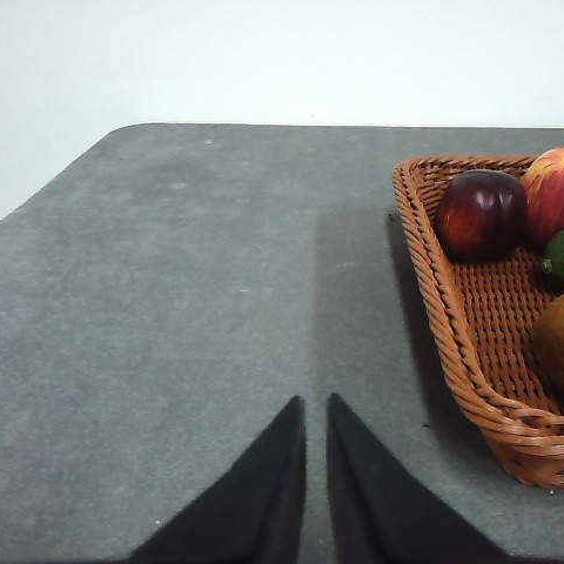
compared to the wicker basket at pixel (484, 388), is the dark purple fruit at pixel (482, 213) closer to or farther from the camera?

farther

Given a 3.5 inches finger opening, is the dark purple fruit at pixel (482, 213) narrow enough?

yep

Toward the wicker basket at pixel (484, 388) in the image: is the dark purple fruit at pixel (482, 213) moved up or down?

down

